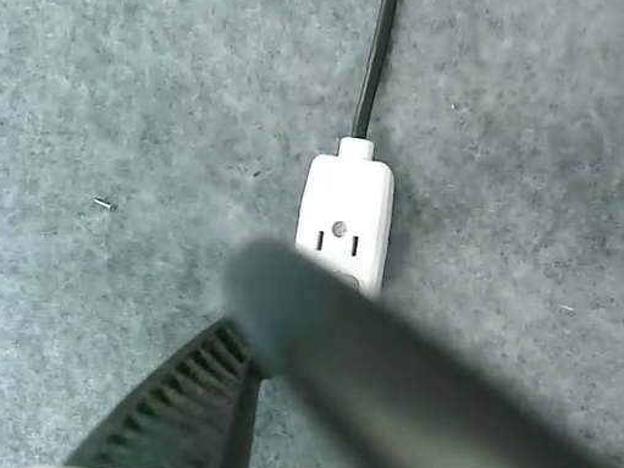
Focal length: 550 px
Question: Is the surface at x=10, y=177 more remote from the camera than the surface at x=597, y=268?
Answer: yes

Question: what depth is the surface at x=567, y=291 at
Tell me briefly.
Answer: Close to 18.3 centimetres.

Question: Has the surface at x=528, y=60 got more than 9 centimetres of space between it and the camera?
Answer: yes

